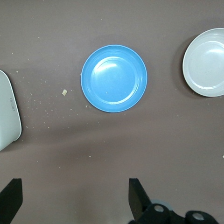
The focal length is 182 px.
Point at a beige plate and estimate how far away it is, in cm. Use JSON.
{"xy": [212, 61], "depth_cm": 53.4}
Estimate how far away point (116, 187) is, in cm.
62.3
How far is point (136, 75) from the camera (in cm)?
54.6
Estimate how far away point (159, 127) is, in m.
0.589
